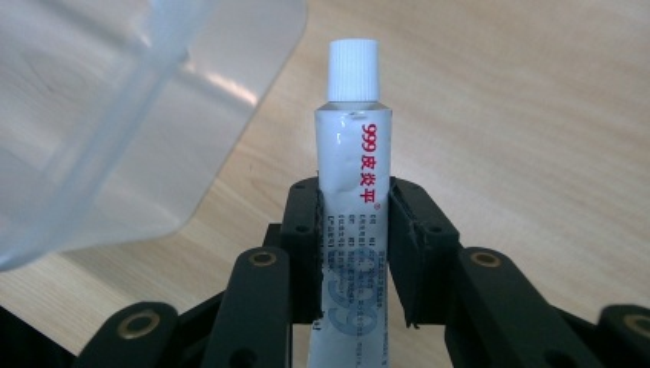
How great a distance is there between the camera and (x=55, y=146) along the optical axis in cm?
19.8

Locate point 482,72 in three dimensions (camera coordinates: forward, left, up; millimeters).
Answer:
(191, -91, 64)

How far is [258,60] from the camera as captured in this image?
0.198 meters

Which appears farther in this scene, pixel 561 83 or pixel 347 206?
pixel 561 83

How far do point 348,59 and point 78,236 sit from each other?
0.624ft

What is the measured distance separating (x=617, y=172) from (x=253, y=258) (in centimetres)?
20.7

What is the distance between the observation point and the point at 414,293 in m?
0.077

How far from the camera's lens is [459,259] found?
71mm

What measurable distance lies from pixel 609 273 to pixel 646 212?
1.53 inches

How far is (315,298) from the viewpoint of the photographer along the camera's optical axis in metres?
0.080

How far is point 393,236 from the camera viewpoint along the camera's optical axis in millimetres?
94

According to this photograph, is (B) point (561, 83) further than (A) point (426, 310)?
Yes

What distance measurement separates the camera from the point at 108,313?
0.186 meters

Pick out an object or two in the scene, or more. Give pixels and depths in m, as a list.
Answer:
- tube (353, 144): 0.089 m

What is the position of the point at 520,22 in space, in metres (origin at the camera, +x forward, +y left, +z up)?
(0.194, -0.115, 0.095)

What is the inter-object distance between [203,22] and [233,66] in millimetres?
36

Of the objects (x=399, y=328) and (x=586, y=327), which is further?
(x=399, y=328)

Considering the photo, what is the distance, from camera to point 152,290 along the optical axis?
0.610ft
